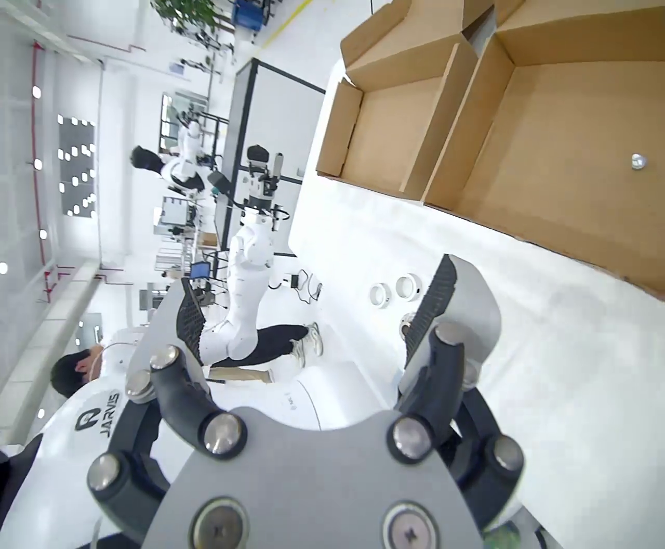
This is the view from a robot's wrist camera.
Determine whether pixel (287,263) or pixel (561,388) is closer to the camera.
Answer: pixel (561,388)
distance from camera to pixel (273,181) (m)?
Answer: 0.55
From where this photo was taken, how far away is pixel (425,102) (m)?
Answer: 0.42
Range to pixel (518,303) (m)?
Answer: 0.29
